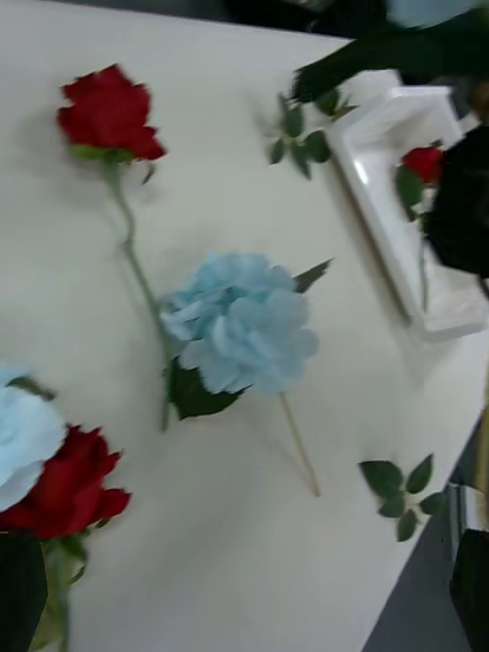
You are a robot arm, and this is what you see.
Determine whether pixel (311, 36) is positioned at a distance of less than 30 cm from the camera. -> No
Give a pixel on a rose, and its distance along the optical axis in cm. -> (422, 163), 77.7 cm
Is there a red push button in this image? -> No
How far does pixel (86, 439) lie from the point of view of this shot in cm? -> 30.2
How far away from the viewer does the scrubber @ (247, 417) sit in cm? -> Not visible
